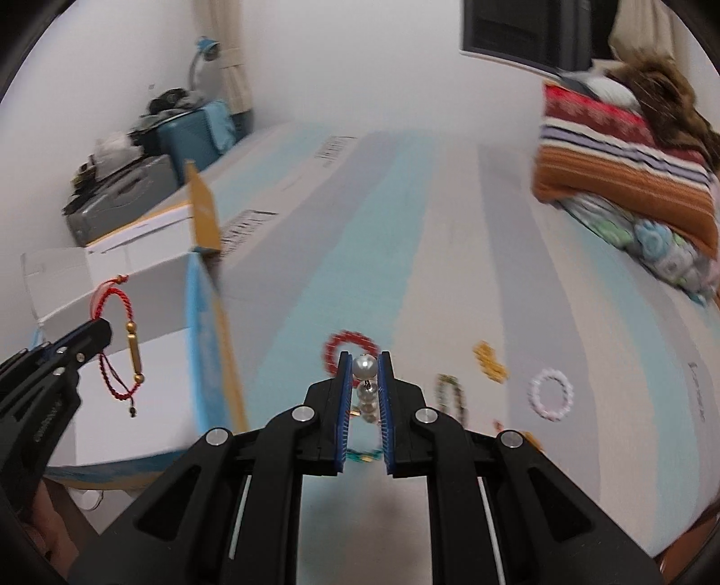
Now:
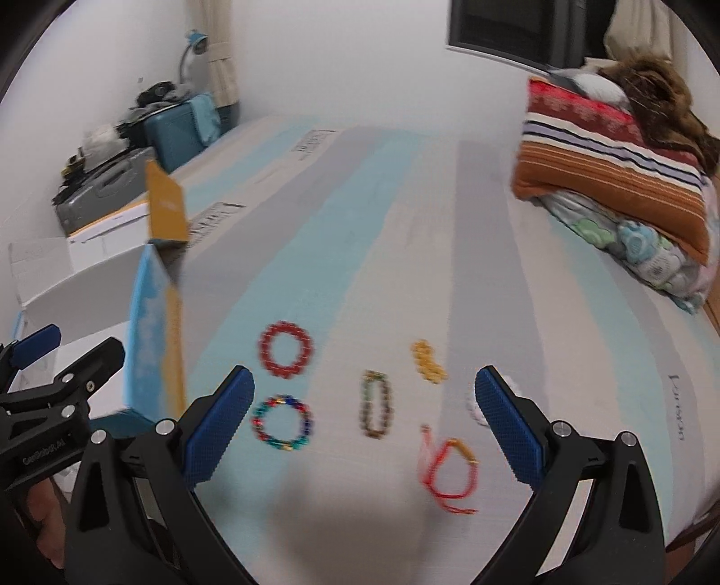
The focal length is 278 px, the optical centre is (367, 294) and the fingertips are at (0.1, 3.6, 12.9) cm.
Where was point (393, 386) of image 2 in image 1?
[464, 388]
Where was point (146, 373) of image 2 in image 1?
[212, 395]
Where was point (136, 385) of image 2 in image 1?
[206, 409]
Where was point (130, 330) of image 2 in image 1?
[191, 348]
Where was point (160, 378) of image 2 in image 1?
[223, 399]
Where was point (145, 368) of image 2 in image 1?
[210, 389]
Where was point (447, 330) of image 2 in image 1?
[502, 331]
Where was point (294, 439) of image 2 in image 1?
[376, 450]
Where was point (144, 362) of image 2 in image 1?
[209, 383]
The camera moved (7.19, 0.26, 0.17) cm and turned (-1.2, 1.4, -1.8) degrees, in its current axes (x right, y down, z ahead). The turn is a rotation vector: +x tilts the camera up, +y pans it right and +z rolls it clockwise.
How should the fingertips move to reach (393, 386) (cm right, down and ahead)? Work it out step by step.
Match in image 1: (464, 388)
Lens distortion: too large to triangulate
Depth ~ 29.8 cm
Right of the camera ~ 3.0 cm
Down from the camera ~ 10.4 cm
Offset = (right, down, depth) - fingertips = (3.0, 10.4, 29.8) - (0.1, 3.6, 12.9) = (2.9, 6.8, 16.9) cm
Between the fingers? no
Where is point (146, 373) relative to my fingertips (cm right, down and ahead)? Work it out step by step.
Match in image 1: (212, 395)
Lens distortion: too large to triangulate
Depth ~ 19.4 cm
Right of the camera ~ -20.9 cm
Down from the camera ~ 7.6 cm
Offset = (right, down, depth) - fingertips = (-20.9, 7.6, 19.4) - (0.1, 3.6, 12.9) = (-21.0, 4.0, 6.5) cm
Between the fingers? no
